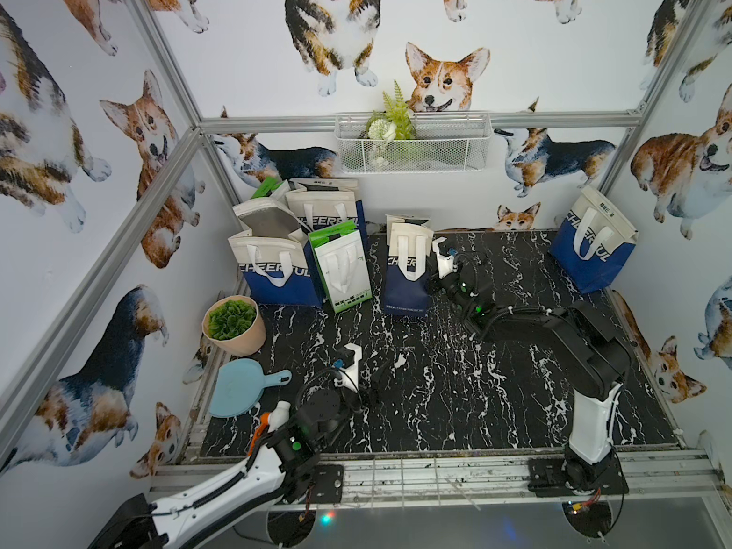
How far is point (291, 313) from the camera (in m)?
1.04
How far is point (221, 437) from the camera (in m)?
0.82
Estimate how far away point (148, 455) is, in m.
0.75
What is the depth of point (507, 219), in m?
1.26
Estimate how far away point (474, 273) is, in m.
0.74
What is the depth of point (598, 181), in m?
1.12
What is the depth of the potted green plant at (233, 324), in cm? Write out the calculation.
Edges: (233, 294), (233, 355)
Actual size ≈ 15.8 cm
Size in pixels = 355 - 294 = 61 px
Focal length ≈ 350 px
Distance from the camera = focal length × actual size / size in pixels = 350 × 15.8 / 61 = 90.7 cm
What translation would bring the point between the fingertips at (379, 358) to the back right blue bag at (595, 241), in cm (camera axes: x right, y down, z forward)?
59.3, -27.7, 18.5
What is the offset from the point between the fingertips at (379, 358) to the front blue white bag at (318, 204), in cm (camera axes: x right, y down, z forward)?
-18.7, -38.2, 19.7
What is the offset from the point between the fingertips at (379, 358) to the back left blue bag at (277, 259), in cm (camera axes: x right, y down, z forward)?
-26.4, -22.7, 8.8
